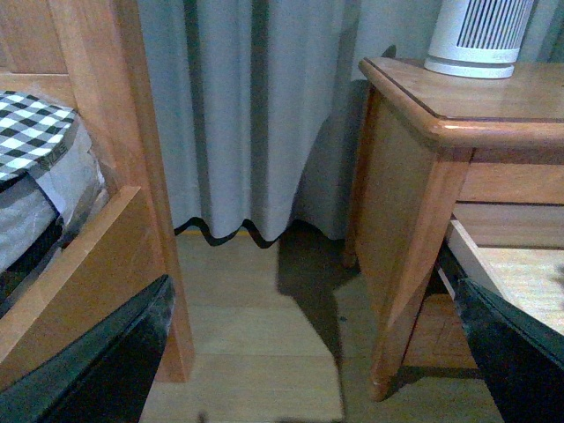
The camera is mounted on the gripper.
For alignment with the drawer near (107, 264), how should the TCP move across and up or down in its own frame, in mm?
Left: 175mm / down: 138mm
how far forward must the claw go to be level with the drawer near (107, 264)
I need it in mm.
Approx. 189mm
